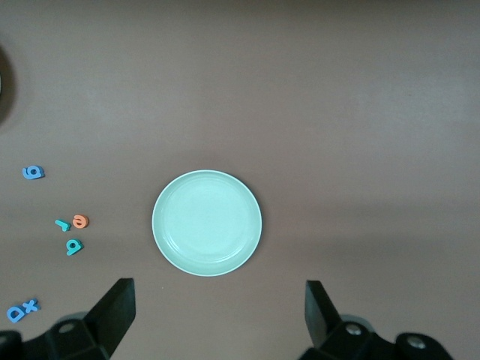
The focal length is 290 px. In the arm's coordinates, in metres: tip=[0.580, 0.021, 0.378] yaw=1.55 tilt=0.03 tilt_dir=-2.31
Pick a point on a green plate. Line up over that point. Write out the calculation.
Green plate: pixel (207, 217)
Going straight down, the gripper lands at: (238, 194)
Gap right in the image ≈ -0.059 m
Gap up in the image ≈ -0.044 m
Image right, in the arm's axes = (cos(yaw), sin(yaw)) = (cos(1.55), sin(1.55)) = (0.021, 1.000)
Image up, in the arm's axes = (-sin(yaw), cos(yaw)) = (-1.000, 0.021)
Move = gap right * image right + gap up * image up = -0.059 * (0.021, 1.000) + (-0.044) * (-1.000, 0.021) = (0.043, -0.060) m
Goal = tip + move = (0.580, 0.021) + (0.043, -0.060) = (0.623, -0.039) m
Distance to move = sqrt(0.043^2 + (-0.060)^2) = 0.074 m
Already lined up (within 0.02 m)? 0.074 >= 0.02, so no
